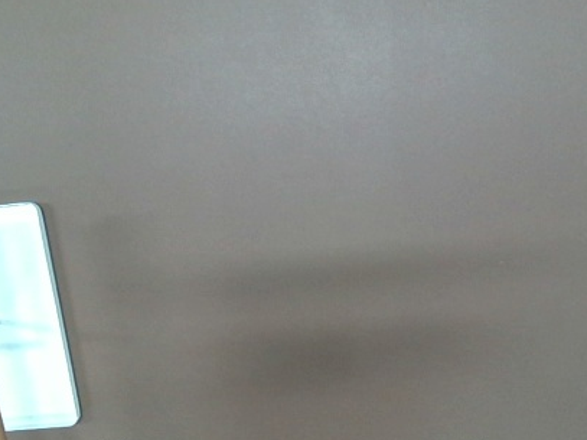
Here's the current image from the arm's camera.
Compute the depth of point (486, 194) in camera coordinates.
526 mm
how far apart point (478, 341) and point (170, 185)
341 mm
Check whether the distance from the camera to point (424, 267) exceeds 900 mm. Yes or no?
no
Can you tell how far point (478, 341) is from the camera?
545 mm
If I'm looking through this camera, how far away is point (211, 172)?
550 mm
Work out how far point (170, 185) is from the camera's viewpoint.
556 mm
